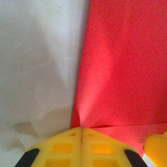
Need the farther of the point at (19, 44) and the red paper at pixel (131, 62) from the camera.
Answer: the red paper at pixel (131, 62)
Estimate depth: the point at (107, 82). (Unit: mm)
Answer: 90 millimetres
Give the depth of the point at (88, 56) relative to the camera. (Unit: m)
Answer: 0.079 metres
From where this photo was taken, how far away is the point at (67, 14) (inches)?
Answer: 2.7 inches
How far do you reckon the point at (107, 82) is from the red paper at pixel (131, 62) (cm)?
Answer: 2.4 centimetres
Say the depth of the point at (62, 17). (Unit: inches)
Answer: 2.7 inches
